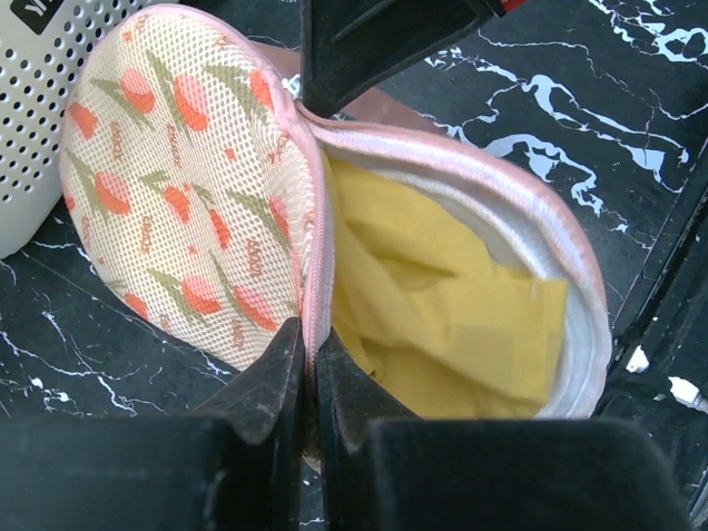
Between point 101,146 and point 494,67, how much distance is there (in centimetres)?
24.4

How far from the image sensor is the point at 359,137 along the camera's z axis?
0.176 metres

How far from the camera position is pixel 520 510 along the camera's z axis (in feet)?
0.099

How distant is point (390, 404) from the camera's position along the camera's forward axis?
0.272 feet

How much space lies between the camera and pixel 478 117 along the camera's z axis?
0.312 m

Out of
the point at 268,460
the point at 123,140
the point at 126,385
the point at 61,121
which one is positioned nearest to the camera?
the point at 268,460

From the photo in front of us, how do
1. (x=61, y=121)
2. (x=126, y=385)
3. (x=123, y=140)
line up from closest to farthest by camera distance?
1. (x=123, y=140)
2. (x=61, y=121)
3. (x=126, y=385)

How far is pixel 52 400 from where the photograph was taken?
30.5 cm

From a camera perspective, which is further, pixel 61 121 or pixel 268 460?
pixel 61 121

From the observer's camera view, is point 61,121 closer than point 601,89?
Yes

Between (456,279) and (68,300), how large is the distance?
0.268m

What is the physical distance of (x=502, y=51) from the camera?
1.036 feet

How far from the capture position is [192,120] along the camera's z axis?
8.22 inches

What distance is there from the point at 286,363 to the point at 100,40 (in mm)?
265

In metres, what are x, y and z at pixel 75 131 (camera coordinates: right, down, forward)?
(-0.162, -0.078, 0.267)

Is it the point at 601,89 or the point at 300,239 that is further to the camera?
the point at 601,89

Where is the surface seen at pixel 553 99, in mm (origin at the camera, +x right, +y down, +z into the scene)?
(124, -103, 310)

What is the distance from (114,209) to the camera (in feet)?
0.841

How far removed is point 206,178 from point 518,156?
197 mm

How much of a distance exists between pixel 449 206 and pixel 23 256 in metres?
0.300

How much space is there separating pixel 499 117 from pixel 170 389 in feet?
0.891

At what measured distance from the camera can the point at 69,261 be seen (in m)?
0.317

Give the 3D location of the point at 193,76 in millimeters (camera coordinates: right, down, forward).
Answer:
(-70, -83, 206)
